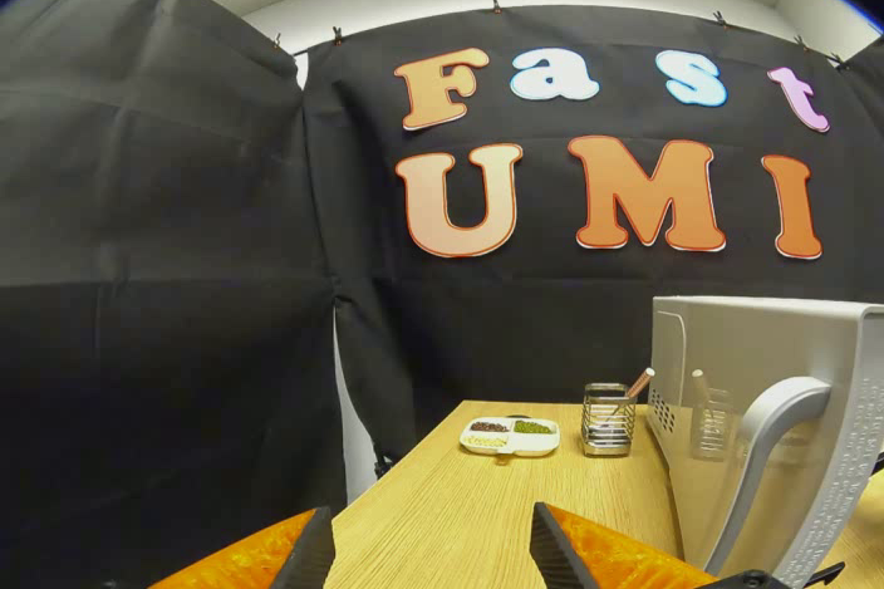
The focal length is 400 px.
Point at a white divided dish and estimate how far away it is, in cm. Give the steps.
Pixel: (486, 442)
Endpoints: (461, 433), (559, 439)
Size in pixels = sqrt((559 - 461)**2 + (439 - 433)**2) = 98 px
Actual size ~ 16.7 cm
Depth = focal length * actual size / size in pixels = 400 * 16.7 / 98 = 68.2 cm
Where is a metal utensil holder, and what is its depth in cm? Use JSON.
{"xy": [608, 405], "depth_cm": 57.0}
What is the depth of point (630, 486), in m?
0.44
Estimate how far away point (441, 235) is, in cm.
97.4
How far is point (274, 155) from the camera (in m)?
0.89
